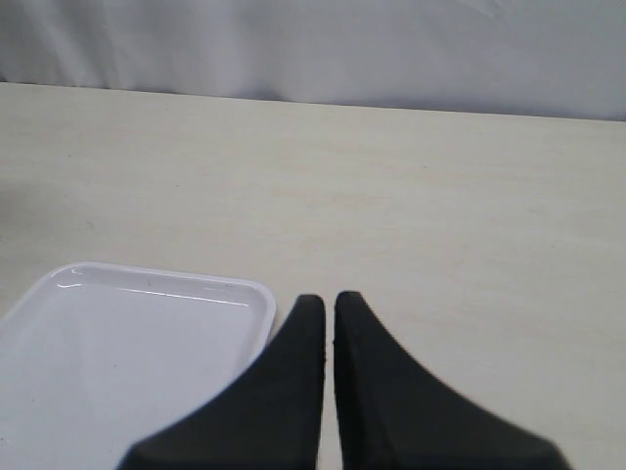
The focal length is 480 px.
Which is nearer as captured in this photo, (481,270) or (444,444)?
(444,444)

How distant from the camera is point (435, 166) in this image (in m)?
0.57

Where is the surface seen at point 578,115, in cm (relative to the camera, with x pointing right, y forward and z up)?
(36.7, 67.0, 13.9)

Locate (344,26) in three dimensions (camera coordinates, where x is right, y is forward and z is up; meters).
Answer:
(0.045, 0.668, 0.260)

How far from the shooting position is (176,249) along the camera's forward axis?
449 millimetres

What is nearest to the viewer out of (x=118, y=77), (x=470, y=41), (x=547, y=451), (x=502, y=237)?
(x=547, y=451)

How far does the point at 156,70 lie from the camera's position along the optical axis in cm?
76.6

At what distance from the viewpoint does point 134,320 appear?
0.38m

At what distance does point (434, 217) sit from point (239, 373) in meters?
0.25

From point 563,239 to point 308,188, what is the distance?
0.840 feet

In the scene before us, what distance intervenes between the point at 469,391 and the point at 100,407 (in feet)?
0.80

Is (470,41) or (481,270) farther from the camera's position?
(470,41)

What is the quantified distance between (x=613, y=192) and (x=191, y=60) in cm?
59.3

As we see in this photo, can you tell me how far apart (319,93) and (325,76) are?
2.8 centimetres

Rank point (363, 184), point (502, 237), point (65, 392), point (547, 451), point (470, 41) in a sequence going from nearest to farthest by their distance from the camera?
point (547, 451) < point (65, 392) < point (502, 237) < point (363, 184) < point (470, 41)

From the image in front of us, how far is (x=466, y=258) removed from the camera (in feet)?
1.42

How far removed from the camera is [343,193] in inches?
20.61

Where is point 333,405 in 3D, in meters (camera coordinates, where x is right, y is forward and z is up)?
(0.014, 0.322, -0.126)

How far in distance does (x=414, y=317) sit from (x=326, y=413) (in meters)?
0.10

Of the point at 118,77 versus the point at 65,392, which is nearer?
the point at 65,392

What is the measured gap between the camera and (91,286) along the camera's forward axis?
0.41 m

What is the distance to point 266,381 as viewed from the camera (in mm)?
75

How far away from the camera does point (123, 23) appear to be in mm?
730
